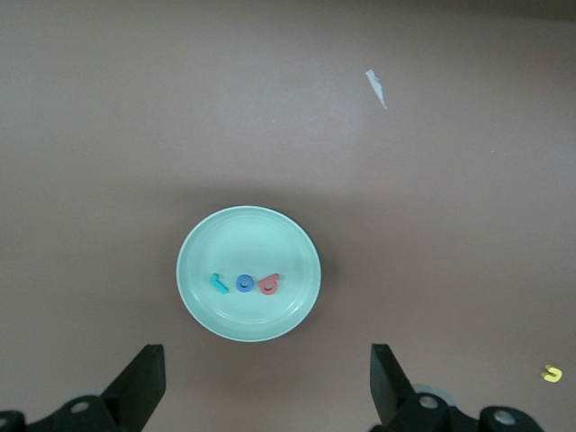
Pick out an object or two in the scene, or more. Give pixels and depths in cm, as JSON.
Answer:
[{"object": "green plate", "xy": [247, 242], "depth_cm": 49.8}, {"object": "paper scrap", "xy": [375, 86], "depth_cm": 46.1}]

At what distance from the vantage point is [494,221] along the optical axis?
50.0cm

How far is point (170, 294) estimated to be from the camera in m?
0.52

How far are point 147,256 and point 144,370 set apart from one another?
0.41 metres

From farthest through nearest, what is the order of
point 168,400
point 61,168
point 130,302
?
1. point 168,400
2. point 130,302
3. point 61,168

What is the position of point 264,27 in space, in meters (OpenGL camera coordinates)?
(-0.034, 0.247, -0.444)

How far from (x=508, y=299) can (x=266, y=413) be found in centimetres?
41.8

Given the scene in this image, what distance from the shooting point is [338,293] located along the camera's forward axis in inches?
20.47

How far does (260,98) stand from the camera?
462mm

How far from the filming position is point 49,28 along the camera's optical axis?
44.1 centimetres

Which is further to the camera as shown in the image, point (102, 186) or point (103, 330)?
point (103, 330)

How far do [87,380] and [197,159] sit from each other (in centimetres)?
39.3

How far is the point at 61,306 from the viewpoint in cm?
51.9

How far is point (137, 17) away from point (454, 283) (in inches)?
22.45

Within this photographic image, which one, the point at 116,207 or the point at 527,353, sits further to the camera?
the point at 527,353

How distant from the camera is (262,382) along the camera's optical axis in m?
0.55

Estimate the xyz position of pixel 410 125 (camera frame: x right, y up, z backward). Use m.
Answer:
(0.163, 0.128, -0.471)

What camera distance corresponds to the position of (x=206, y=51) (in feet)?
1.47
